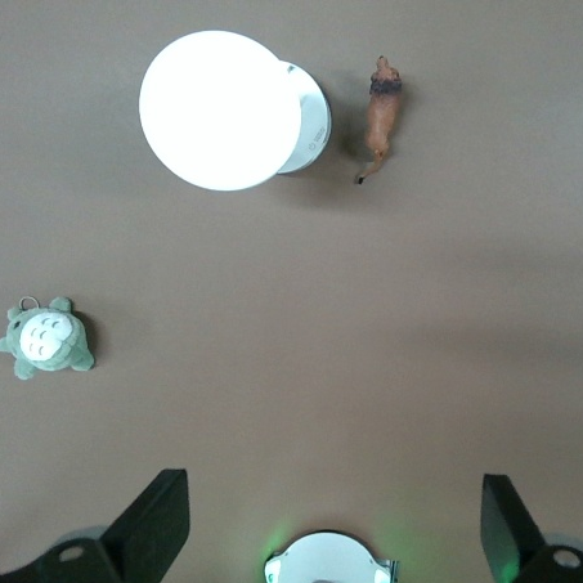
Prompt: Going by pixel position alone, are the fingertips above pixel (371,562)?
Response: Yes.

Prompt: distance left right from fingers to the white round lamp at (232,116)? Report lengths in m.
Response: 0.089m to the left, more or less.

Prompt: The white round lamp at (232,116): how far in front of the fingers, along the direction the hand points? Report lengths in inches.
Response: I'd say 8.6in.

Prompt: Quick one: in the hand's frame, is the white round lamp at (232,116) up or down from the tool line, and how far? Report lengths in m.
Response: You'd move 0.190m up.

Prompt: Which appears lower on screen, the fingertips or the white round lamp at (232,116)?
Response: In the picture, the fingertips appear lower than the white round lamp at (232,116).

